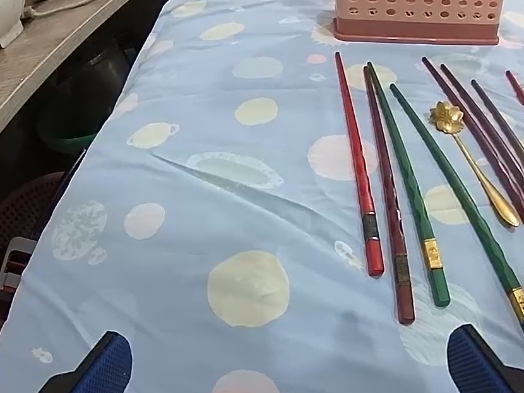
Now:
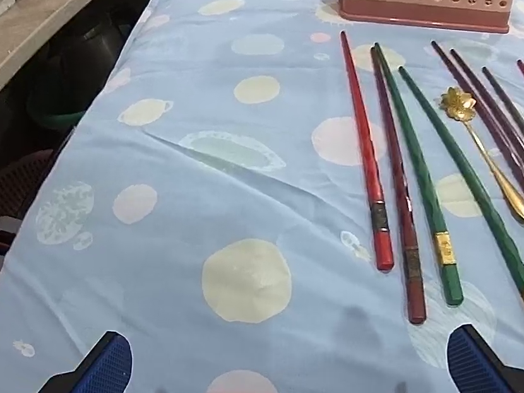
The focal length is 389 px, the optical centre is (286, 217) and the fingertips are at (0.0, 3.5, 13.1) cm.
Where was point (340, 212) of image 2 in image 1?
[335, 224]
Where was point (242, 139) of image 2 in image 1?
[243, 158]
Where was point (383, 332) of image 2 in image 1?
[376, 333]
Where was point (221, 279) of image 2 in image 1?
[225, 288]
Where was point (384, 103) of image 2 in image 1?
[376, 120]
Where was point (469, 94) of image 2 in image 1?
[457, 107]
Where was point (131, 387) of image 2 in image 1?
[140, 389]
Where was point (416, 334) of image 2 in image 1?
[407, 334]
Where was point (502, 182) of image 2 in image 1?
[489, 189]
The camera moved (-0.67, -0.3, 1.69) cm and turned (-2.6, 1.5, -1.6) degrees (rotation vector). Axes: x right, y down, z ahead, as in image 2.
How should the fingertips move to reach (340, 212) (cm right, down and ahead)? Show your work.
Match in image 1: (335, 224)
Lens distortion: small
Without the rotation = (335, 224) rotated by (2.6, -1.5, 1.6) degrees = (325, 208)
Parallax in x = 325 - 340 = -15 px
Pixels from centre = 325 - 286 = 39 px
Depth = (focal length * move right - pixels from centre * move ahead) / parallax = (389 * (-0.67) - 39 * 1.69) / (-15) = (-260.63 - 65.91) / (-15) = -326.54 / (-15) = 21.8 cm
Right of the camera = (x - centre x) * depth / focal length = (340 - 286) * 21.8 / 389 = 3.0 cm
Down from the camera = (y - centre y) * depth / focal length = (212 - 217) * 21.8 / 389 = -0.3 cm
From the fingertips = (right, down, depth) - fingertips = (3.0, -0.3, 21.8) - (0.0, 3.5, 13.1) = (3.0, -3.8, 8.7) cm
Would closing now pinch that exact spot? no
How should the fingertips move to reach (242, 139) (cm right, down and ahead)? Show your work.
Match in image 1: (243, 158)
Lens distortion: small
Without the rotation = (243, 158) rotated by (2.6, -1.5, 1.6) degrees = (234, 138)
Parallax in x = 234 - 242 = -8 px, too small to triangulate
Depth by eye ≈ 25.0 cm
Right of the camera = (x - centre x) * depth / focal length = (242 - 286) * 25.0 / 389 = -2.8 cm
Down from the camera = (y - centre y) * depth / focal length = (139 - 217) * 25.0 / 389 = -5.0 cm
From the fingertips = (right, down, depth) - fingertips = (-2.8, -5.0, 25.0) - (0.0, 3.5, 13.1) = (-2.8, -8.5, 11.9) cm
Would closing now pinch that exact spot? no
